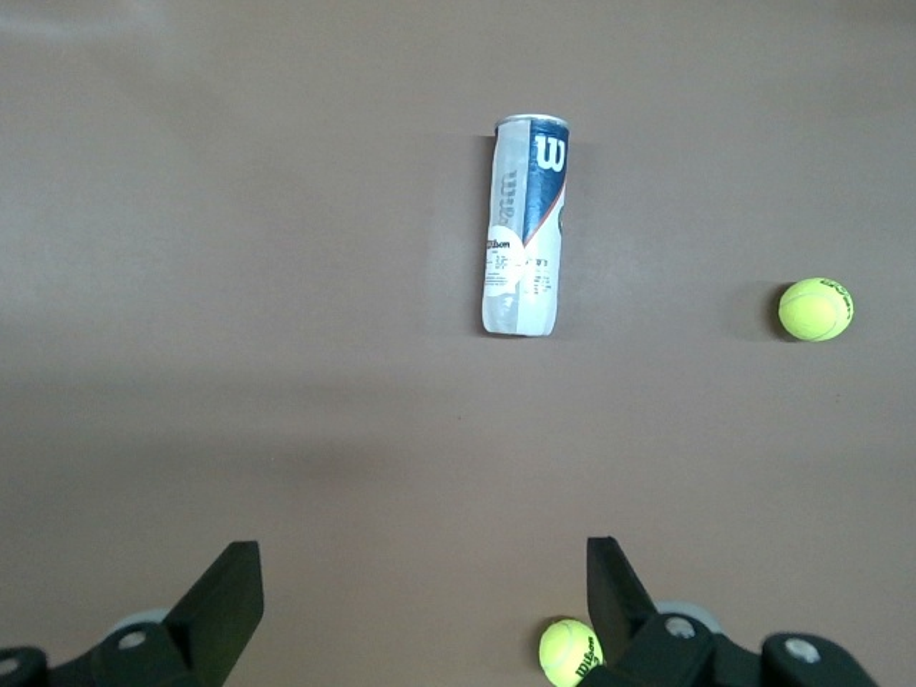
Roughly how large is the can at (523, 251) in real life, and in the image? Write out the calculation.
Real size ≈ 20.8 cm
Edges: (517, 333), (533, 115)
Apparent size = sqrt((533 - 517)^2 + (333 - 115)^2) = 219 px
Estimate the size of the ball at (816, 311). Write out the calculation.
Real size ≈ 6.5 cm
Edges: (816, 278), (816, 341)
Apparent size = 341 - 278 = 63 px
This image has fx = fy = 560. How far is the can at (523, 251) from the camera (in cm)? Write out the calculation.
Depth = focal length * real size / apparent size = 560 * 20.8 / 219 = 53.2 cm
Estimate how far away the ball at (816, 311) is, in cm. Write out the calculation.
Depth = focal length * real size / apparent size = 560 * 6.5 / 63 = 57.8 cm
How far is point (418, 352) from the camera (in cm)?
60.3
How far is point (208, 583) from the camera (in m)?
0.124
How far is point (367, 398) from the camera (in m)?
0.604
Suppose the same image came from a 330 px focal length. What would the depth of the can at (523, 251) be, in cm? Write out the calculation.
Depth = focal length * real size / apparent size = 330 * 20.8 / 219 = 31.3 cm
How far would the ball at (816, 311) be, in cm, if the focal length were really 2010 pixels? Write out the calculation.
Depth = focal length * real size / apparent size = 2010 * 6.5 / 63 = 207.4 cm
